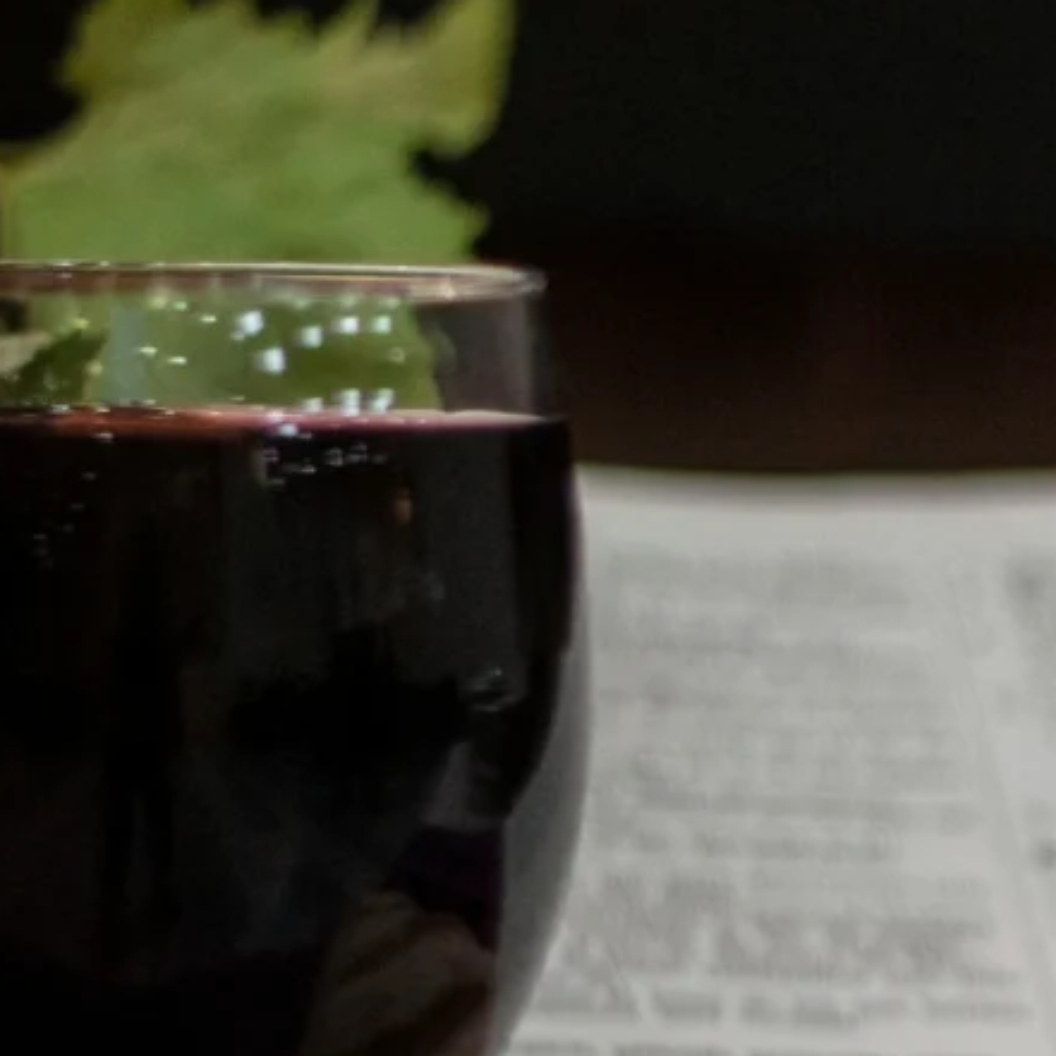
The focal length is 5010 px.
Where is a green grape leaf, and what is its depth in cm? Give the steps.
Position in the image: (255, 130)
Edge pixels: (10, 164), (496, 101)
Size in the image = sqrt((496 - 10)**2 + (164 - 101)**2) = 490 px
Physical size ~ 5.3 cm
Depth = focal length * physical size / size in the image = 5010 * 5.3 / 490 = 54.2 cm
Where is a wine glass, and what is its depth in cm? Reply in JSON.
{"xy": [142, 954], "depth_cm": 40.0}
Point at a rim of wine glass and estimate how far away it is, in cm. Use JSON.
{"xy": [154, 274], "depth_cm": 41.3}
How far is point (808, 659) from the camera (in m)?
0.670
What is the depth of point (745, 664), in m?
0.666
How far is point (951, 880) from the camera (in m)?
0.634
